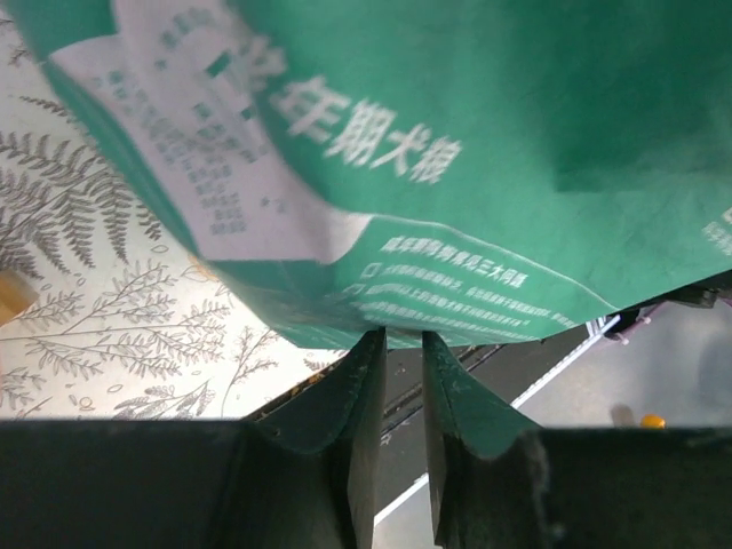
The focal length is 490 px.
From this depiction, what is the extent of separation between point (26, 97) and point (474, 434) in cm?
31.5

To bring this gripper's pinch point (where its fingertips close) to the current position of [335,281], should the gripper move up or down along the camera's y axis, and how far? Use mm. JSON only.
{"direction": "up", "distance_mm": 19}

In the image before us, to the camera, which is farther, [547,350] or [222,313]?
[547,350]

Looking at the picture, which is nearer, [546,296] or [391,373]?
[546,296]

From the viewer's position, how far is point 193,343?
0.334 meters

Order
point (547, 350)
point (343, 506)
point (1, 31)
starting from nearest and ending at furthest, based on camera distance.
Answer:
point (343, 506) < point (1, 31) < point (547, 350)

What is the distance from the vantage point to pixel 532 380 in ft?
1.565

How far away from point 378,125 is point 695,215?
78 mm

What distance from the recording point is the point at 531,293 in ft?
0.416

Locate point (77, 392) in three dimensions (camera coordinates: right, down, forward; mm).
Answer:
(-171, 71, 306)

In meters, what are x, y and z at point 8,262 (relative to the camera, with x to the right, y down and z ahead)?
(-0.196, -0.007, 0.286)

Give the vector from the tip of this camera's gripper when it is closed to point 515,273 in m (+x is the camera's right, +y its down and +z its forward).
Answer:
(0.025, -0.020, -0.031)

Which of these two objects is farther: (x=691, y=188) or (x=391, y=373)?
(x=391, y=373)

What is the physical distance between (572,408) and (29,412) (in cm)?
47.4

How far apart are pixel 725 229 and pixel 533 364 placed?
1.280 feet

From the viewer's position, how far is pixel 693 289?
39.9 centimetres

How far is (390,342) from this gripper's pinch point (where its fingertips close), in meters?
0.008

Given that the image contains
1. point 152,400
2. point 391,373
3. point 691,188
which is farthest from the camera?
point 391,373

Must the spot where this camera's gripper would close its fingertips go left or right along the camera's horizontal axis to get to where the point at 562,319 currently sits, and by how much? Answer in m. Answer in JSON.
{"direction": "right", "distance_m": 0.047}

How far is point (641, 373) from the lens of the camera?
0.570m

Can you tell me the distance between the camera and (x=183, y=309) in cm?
32.9

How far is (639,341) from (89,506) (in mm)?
638

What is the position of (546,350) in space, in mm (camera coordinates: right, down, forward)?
(182, 77, 482)

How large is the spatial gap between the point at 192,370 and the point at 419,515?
239mm

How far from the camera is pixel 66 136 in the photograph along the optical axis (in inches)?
11.55

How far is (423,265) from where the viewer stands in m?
0.111

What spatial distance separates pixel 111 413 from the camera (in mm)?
315
